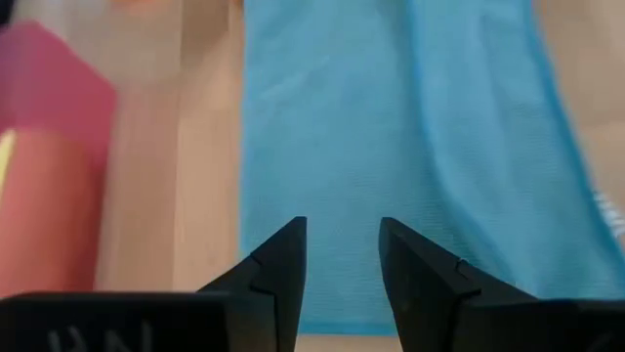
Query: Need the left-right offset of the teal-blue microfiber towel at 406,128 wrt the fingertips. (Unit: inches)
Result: Probably 1.8 in right.
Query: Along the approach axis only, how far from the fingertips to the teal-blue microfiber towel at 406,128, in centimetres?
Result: 9.6 cm ahead.
